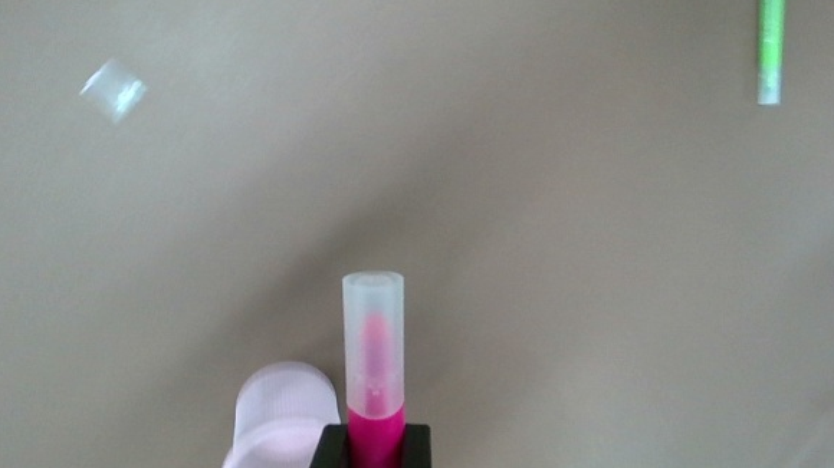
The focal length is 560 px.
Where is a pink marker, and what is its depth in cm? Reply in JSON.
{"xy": [374, 376], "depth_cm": 14.3}
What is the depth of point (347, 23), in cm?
40.7
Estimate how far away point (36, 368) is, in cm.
40.6
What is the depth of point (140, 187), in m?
0.396
